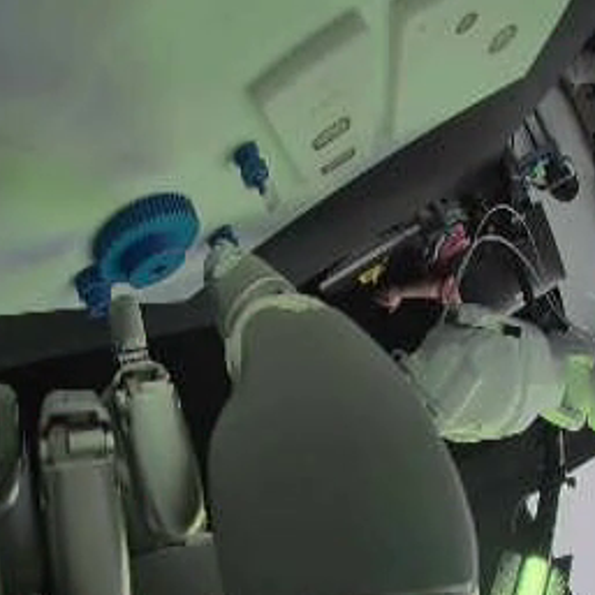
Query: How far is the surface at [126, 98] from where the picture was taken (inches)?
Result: 3.3 in
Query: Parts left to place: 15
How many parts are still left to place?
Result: 15 parts
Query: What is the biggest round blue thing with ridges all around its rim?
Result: It looks like a toothed gear wheel.
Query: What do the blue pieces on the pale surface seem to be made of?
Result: They seem to be made of plastic.
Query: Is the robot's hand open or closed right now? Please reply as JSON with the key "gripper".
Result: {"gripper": "open"}
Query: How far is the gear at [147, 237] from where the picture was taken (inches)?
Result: 5.6 in
